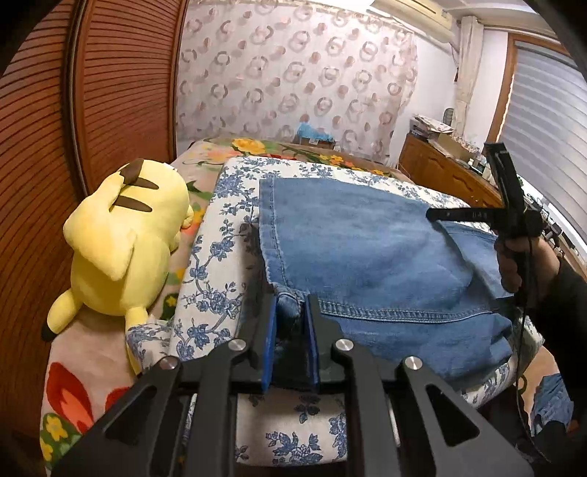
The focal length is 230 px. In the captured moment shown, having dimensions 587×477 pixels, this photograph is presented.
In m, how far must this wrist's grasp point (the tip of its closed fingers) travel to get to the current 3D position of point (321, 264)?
0.063

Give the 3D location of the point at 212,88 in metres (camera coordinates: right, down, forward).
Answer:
(-0.691, -1.364, 1.556)

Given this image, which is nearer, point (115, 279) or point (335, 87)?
point (115, 279)

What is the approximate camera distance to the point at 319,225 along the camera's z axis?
0.734ft

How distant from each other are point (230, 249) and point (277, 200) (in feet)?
0.238

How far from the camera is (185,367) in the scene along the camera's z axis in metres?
0.065

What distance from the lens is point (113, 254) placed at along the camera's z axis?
283 mm

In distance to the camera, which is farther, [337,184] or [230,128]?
[230,128]

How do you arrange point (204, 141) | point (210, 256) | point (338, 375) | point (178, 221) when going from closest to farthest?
point (338, 375) < point (210, 256) < point (178, 221) < point (204, 141)

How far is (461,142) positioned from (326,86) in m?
1.344

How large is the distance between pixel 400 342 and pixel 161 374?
15.4cm

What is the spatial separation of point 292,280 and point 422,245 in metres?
0.171

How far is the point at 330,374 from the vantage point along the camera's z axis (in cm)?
6.6

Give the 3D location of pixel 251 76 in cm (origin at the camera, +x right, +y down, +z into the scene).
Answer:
(-34.7, -144.5, 152.8)

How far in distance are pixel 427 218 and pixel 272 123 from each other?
76.49 inches

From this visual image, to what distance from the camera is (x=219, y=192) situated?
31.5cm

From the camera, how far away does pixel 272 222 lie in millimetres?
219

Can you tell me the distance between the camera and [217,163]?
0.943 meters

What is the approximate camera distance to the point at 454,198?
522 millimetres

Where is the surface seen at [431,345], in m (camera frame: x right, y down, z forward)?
(0.115, 0.083, 0.144)

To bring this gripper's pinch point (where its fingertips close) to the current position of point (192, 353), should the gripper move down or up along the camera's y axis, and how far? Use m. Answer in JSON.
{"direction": "down", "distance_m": 0.049}

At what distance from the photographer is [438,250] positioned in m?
0.238

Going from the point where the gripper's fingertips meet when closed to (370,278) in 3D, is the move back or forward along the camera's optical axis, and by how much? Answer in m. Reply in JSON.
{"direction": "forward", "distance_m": 0.053}

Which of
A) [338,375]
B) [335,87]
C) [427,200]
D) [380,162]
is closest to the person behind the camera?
[338,375]

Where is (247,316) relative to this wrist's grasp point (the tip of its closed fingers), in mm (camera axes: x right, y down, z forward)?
(-37, 26, 50)

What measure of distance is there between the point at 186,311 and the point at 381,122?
230.2 cm

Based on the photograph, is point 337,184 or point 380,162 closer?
point 337,184
